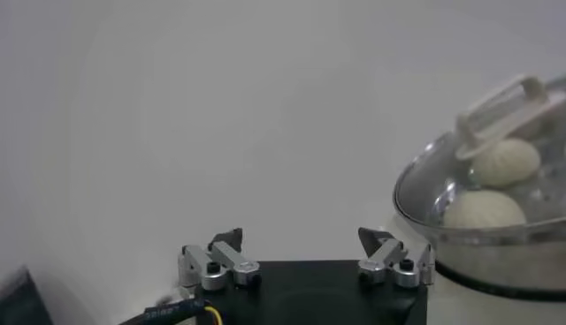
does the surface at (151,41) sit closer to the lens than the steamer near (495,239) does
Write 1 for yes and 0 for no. 0
